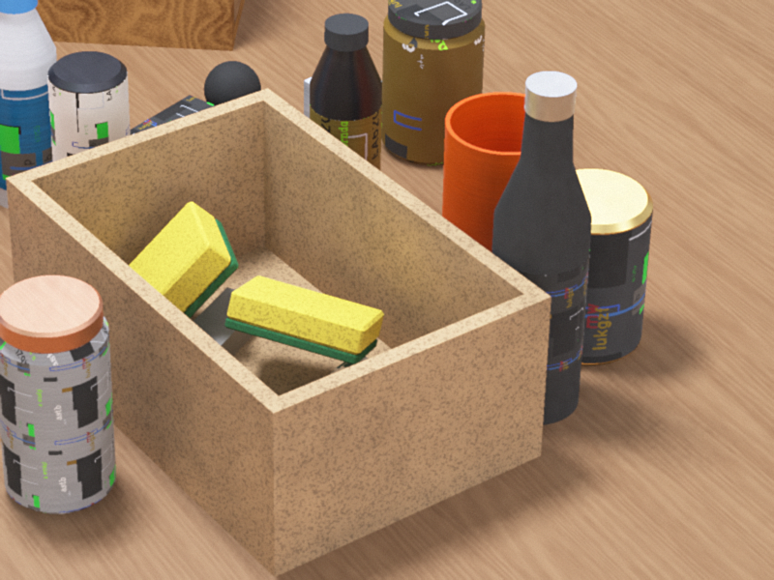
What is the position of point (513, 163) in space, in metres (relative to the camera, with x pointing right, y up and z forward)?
(0.083, 0.083, 1.706)

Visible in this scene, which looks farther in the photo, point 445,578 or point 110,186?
point 110,186

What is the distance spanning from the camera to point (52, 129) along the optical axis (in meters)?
1.76

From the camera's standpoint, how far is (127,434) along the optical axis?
5.342 feet

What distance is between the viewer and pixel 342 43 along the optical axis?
1.75m

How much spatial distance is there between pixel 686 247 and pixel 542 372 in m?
0.27

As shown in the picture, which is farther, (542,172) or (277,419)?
(542,172)

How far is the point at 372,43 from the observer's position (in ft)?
6.73

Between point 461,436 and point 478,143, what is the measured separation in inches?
11.40

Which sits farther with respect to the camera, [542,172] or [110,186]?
[110,186]

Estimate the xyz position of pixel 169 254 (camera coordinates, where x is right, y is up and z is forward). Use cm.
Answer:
(-13.9, 2.3, 167.6)

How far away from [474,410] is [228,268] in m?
0.20

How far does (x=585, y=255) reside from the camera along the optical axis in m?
1.59

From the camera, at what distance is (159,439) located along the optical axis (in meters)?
1.59

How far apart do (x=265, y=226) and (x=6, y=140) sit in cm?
19.1

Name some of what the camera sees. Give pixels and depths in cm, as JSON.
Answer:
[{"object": "sponge", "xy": [305, 319], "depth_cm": 161.0}, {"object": "jar", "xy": [55, 395], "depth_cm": 150.9}]

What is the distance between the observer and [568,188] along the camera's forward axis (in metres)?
1.56

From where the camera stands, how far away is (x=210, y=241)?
1657mm
